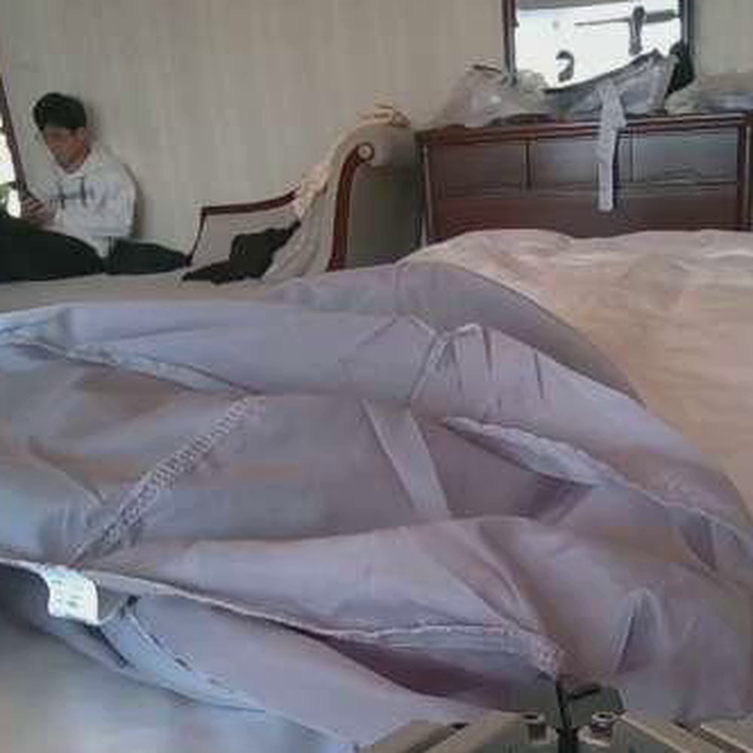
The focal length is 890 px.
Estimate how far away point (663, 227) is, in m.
3.07
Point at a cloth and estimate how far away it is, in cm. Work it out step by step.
Location: (94, 196)
Endpoints: (51, 162), (126, 237)
Size in the image = √((126 - 51)² + (237 - 162)²) = 106 px
True size ≈ 45.0 cm
Depth = focal length · true size / size in the image = 890 · 45.0 / 106 = 377.8 cm
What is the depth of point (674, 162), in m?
2.99
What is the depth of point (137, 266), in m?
3.87
